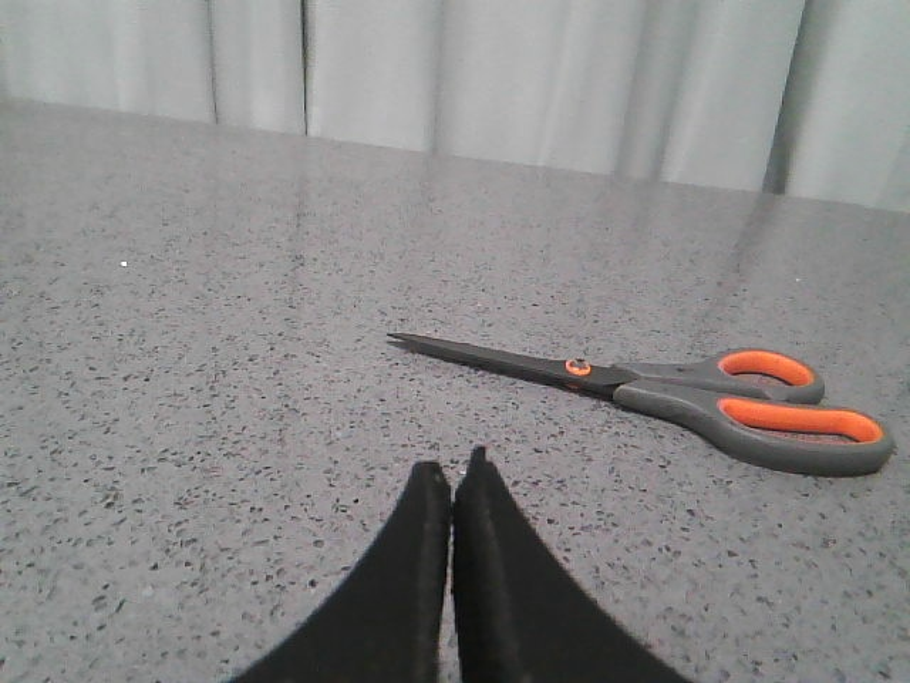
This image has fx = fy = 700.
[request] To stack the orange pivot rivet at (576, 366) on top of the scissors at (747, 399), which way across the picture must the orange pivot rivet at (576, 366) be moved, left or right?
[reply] right
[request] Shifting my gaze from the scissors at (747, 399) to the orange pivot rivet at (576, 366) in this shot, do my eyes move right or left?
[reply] left
